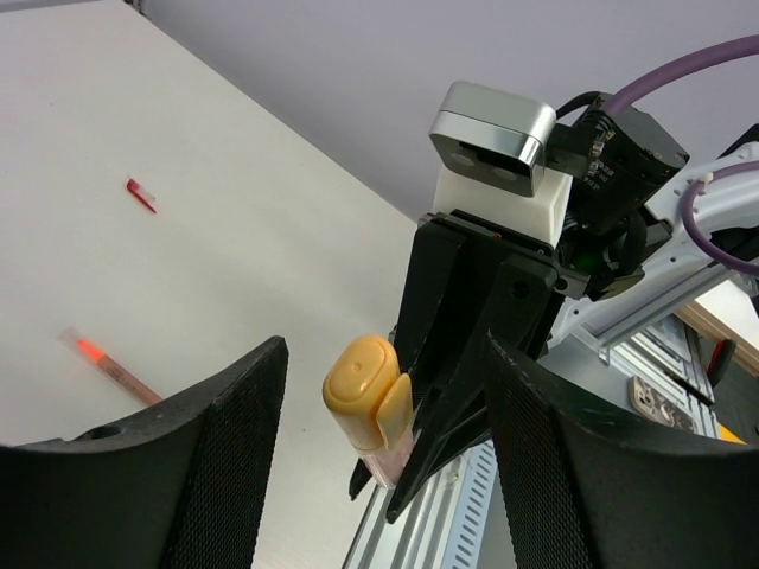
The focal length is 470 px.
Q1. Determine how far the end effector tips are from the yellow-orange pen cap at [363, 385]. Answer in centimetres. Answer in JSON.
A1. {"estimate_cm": 3.2}

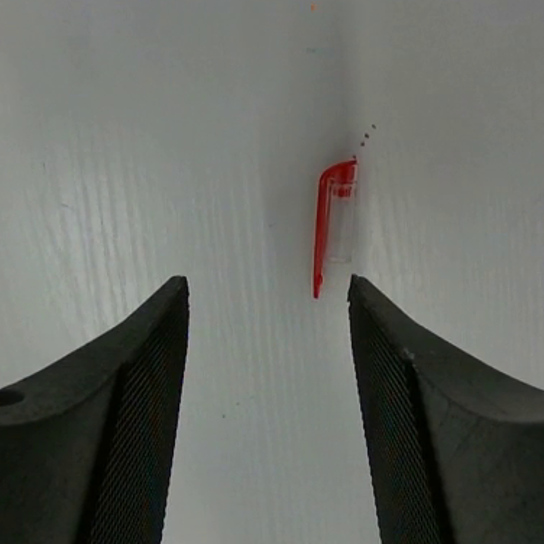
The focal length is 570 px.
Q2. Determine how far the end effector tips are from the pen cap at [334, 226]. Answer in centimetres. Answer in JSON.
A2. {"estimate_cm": 6.2}

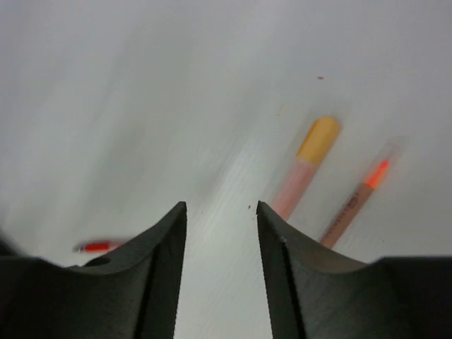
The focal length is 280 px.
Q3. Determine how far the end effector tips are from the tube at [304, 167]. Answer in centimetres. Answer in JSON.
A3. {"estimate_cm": 11.6}

